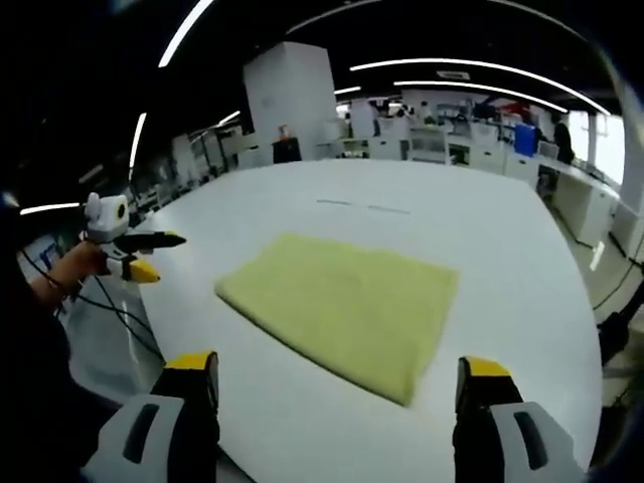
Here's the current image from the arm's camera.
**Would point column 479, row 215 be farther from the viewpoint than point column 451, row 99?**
No

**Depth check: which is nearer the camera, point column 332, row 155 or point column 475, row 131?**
Point column 475, row 131

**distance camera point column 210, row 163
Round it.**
15 feet

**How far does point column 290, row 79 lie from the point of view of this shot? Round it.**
7 feet

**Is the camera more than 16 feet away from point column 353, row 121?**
No

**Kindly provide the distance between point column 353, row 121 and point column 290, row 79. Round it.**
4 feet

